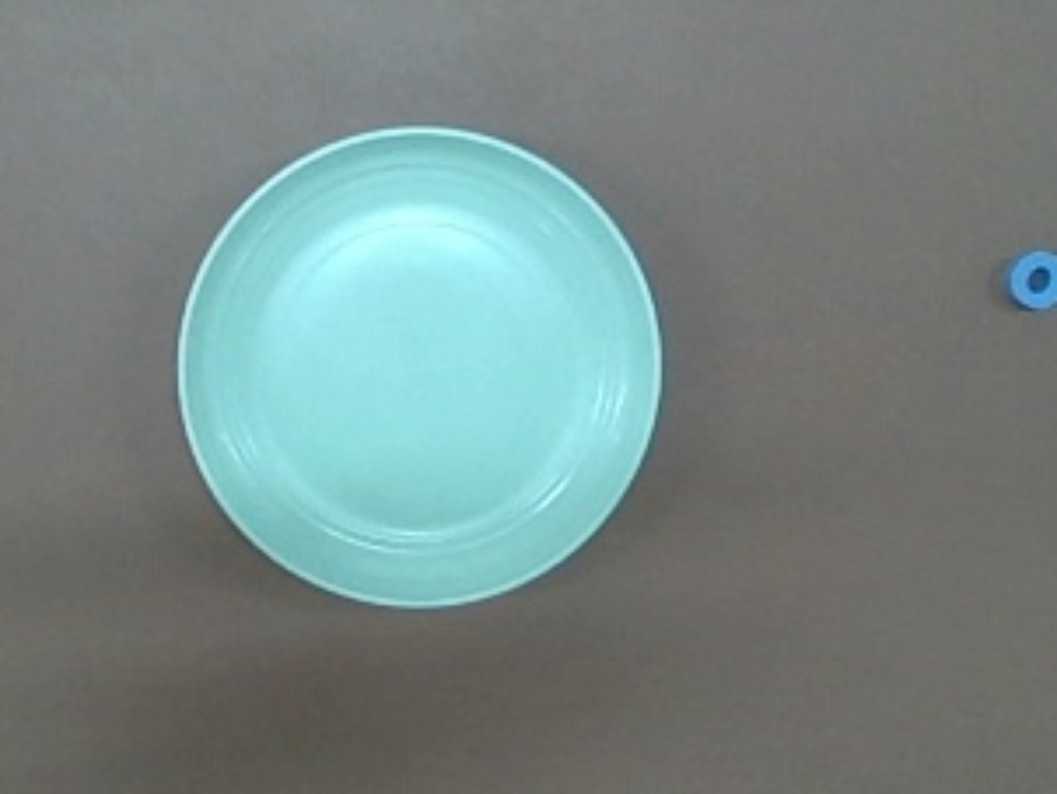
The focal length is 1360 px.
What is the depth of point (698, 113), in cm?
57.1
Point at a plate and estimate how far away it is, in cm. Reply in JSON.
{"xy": [421, 330], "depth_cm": 57.3}
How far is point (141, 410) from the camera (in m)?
0.577
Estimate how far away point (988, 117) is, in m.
0.577
